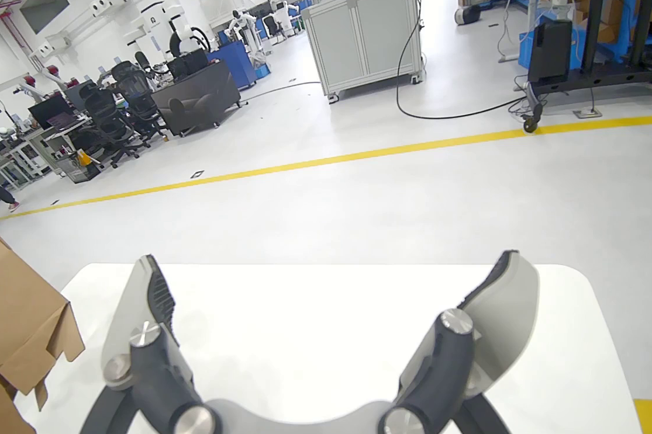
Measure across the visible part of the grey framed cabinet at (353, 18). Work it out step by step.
Physical size ≈ 87.0 cm
Edges: (304, 22), (417, 13)
Size in the image = sqrt((417 - 304)^2 + (22 - 13)^2) = 113 px
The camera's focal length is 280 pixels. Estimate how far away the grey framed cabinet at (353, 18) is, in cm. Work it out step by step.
Depth = focal length * physical size / size in the image = 280 * 87.0 / 113 = 215.6 cm
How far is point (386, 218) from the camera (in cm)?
140.0
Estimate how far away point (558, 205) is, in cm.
110.9
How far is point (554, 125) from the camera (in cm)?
149.7
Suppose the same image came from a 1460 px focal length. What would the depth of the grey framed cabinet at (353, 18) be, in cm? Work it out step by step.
Depth = focal length * physical size / size in the image = 1460 * 87.0 / 113 = 1124.1 cm
